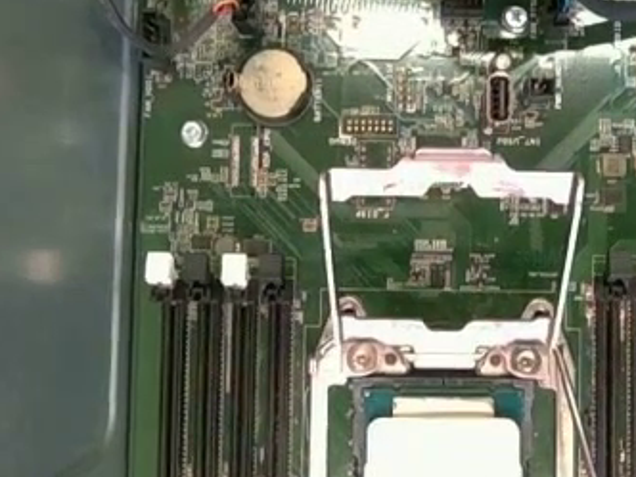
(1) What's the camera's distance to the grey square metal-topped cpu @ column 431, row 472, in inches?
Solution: about 8.2 in
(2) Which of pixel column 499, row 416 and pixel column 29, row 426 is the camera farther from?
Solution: pixel column 499, row 416
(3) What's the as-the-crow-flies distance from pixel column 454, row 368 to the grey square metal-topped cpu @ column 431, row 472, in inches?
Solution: about 1.1 in
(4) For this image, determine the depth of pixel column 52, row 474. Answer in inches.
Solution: about 7.5 in
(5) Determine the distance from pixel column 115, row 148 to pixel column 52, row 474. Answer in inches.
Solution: about 3.5 in
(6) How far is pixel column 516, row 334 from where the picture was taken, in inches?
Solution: about 8.3 in
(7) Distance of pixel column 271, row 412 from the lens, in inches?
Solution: about 8.6 in
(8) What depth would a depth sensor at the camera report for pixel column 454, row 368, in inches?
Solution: about 8.4 in
